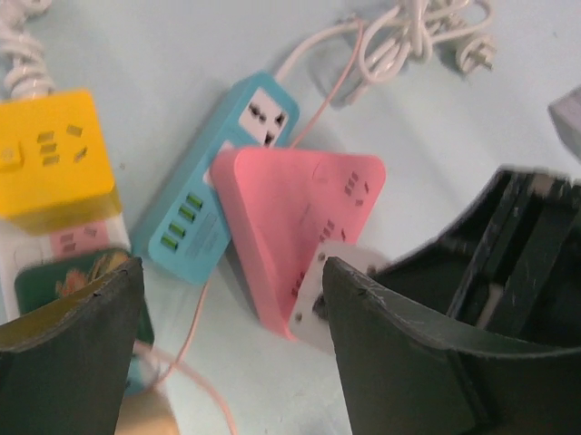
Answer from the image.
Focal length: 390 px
Among the white power strip at 309,326 and the adapter at 299,194, the end effector's fingertips are closer to the white power strip.
